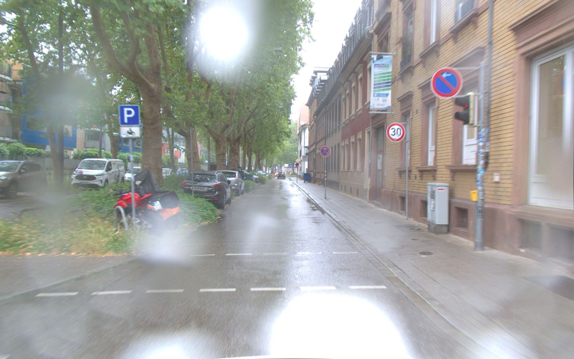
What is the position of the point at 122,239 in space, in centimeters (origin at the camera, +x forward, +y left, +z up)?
(1004, 352, -125)

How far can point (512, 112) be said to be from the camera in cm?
912

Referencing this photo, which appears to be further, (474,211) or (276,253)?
(474,211)

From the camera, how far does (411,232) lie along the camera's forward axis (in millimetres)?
12768

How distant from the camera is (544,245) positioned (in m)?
7.91

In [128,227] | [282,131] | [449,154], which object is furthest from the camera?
[282,131]

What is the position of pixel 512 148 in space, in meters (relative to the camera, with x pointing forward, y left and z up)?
(9.14, -4.17, 0.50)

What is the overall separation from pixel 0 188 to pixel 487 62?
928 centimetres

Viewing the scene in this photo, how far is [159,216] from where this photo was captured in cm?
1140

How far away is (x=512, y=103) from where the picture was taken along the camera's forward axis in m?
9.16

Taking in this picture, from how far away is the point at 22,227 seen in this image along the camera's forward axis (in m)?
9.70

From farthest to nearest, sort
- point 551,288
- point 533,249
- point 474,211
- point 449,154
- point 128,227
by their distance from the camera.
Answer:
point 449,154
point 474,211
point 128,227
point 533,249
point 551,288

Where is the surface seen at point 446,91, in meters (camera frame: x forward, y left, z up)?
(9.72, -3.12, 1.63)

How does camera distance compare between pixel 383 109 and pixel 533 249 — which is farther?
pixel 383 109

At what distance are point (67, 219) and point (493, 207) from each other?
30.1 ft

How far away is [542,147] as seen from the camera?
863 centimetres

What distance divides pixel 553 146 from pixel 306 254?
519cm

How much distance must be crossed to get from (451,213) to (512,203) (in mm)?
2996

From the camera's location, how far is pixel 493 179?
388 inches

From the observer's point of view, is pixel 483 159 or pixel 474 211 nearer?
pixel 483 159

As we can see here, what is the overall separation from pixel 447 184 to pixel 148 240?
23.7 feet

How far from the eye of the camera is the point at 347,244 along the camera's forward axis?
11.0 m

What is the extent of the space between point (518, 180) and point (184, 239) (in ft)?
24.5
